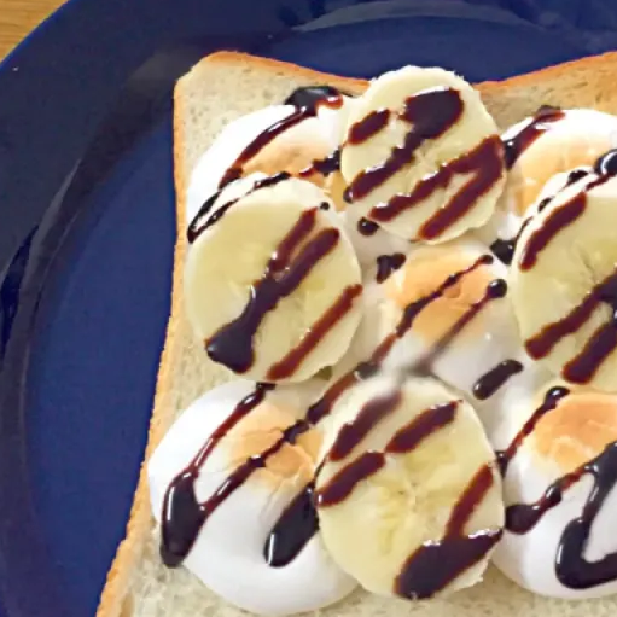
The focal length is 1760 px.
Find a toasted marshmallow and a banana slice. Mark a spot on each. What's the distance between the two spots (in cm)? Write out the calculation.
Toasted marshmallow: at (251, 501), depth ≈ 33.9 cm
Banana slice: at (407, 489), depth ≈ 33.7 cm
Difference in the image plane ≈ 3.0 cm
Depth difference = 33.9 − 33.7 = 0.2 cm
Distance = √(difference in the image plane² + depth difference²) = √(3.0² + 0.2²) = 3.0 cm
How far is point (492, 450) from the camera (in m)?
0.34
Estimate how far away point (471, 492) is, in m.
0.34
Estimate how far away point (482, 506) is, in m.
0.34
